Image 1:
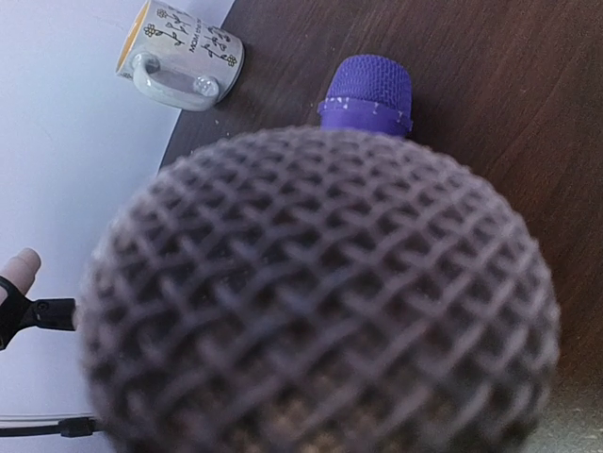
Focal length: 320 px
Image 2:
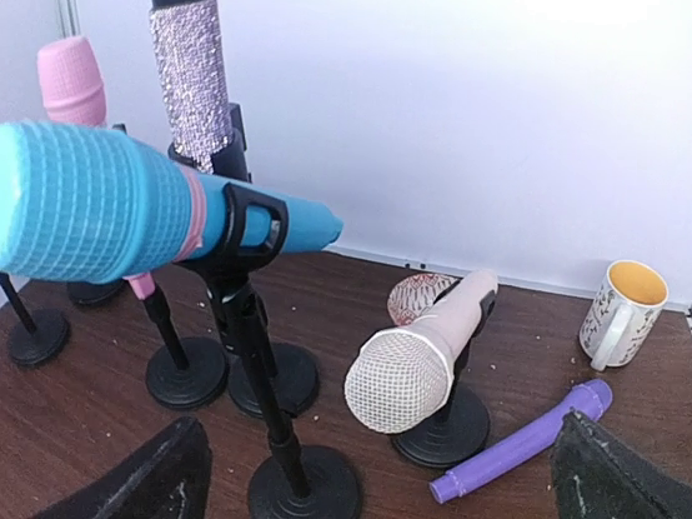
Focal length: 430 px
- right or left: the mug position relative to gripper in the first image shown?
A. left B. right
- A.
